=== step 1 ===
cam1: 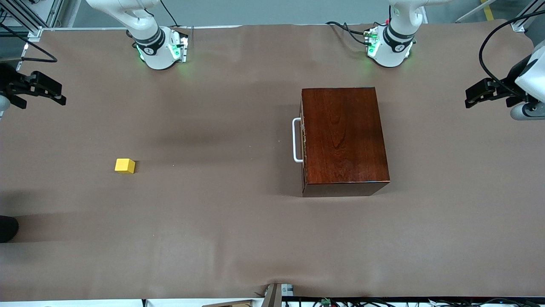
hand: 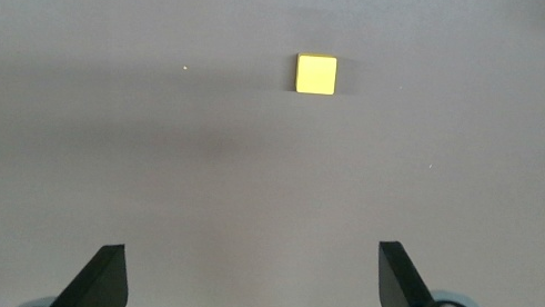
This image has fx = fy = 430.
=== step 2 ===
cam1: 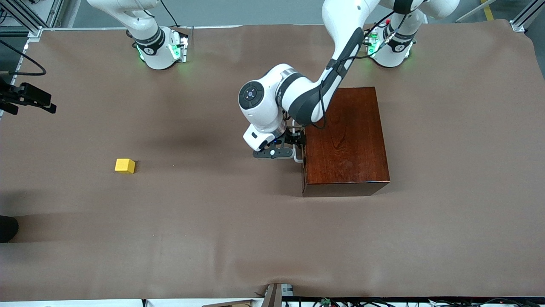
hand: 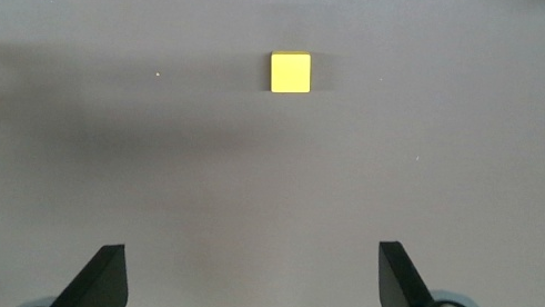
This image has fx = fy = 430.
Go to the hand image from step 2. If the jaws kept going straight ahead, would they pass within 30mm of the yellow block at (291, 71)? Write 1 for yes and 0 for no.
0
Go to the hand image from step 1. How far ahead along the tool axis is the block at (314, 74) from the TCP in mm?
About 412mm
